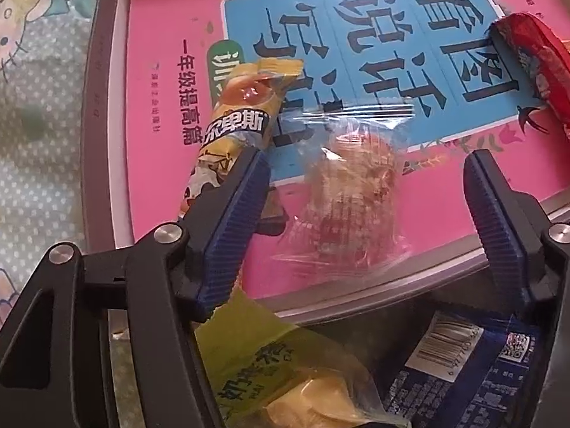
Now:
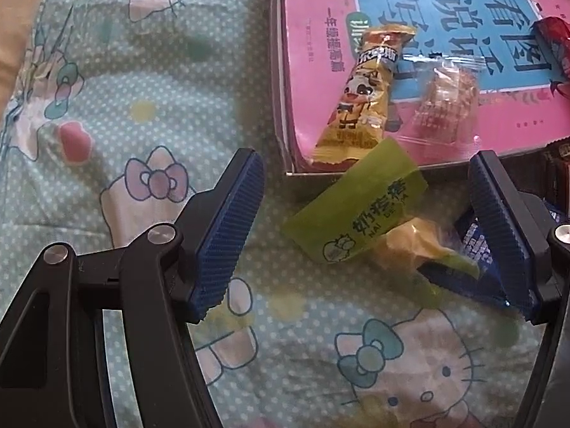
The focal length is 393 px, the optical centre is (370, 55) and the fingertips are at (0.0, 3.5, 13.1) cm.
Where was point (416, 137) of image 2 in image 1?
[304, 252]
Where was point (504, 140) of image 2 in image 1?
[451, 226]
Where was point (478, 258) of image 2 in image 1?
[413, 413]
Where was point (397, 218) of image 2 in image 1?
[285, 376]
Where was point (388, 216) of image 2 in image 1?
[272, 375]
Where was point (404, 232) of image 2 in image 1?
[291, 406]
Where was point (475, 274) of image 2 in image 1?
out of view
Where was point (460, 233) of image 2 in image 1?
[381, 386]
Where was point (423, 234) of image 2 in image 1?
[321, 404]
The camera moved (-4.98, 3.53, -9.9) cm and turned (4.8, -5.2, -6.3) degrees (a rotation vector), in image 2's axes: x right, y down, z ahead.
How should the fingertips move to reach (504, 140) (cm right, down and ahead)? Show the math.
Match in image 1: (451, 226)
Lens distortion: significant, but it mostly cancels in the depth
With the camera's turn undone = (451, 226) rotated by (-4.8, 5.2, 6.3) degrees = (471, 282)
Parallax in y = 282 - 140 = 142 px
Pixels from centre = 282 - 55 = 227 px
Depth = (focal length · move down - pixels from centre · move ahead) / parallax = (393 · 3.53 - 227 · (-9.9)) / 142 = (1387.29 - (-2247.3)) / 142 = 3634.59 / 142 = 25.6 cm
Right of the camera ≈ 9.3 cm
Down from the camera ≈ 5.9 cm
Offset = (right, down, depth) - fingertips = (9.3, 5.9, 25.6) - (0.0, 3.5, 13.1) = (9.3, 2.4, 12.5) cm
Between the fingers? no
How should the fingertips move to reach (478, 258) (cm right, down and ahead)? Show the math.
Match in image 1: (413, 413)
Lens distortion: too large to triangulate
Depth ≈ 18.9 cm
Right of the camera ≈ 6.0 cm
Down from the camera ≈ 11.1 cm
Offset = (right, down, depth) - fingertips = (6.0, 11.1, 18.9) - (0.0, 3.5, 13.1) = (6.0, 7.6, 5.8) cm
Between the fingers? no
